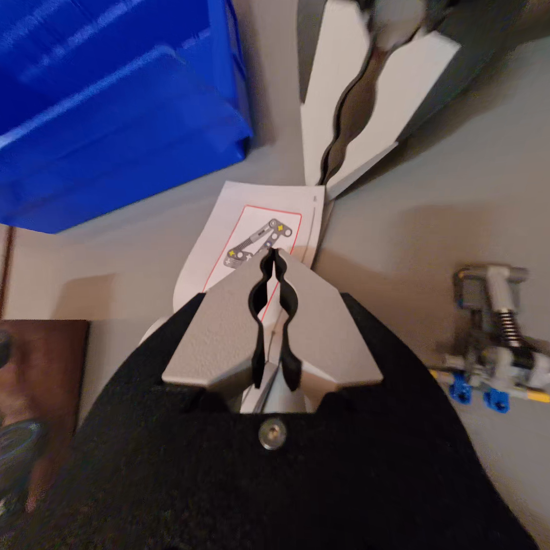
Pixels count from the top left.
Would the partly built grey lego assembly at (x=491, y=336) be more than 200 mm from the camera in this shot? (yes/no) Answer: No.
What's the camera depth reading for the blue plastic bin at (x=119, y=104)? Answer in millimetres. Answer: 140 mm.
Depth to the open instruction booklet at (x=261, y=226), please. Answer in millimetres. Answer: 185 mm.
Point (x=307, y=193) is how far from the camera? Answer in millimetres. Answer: 180 mm.
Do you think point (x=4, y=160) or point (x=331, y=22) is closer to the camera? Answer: Point (x=331, y=22).
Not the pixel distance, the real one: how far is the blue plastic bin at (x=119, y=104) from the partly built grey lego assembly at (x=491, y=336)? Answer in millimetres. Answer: 242 mm.
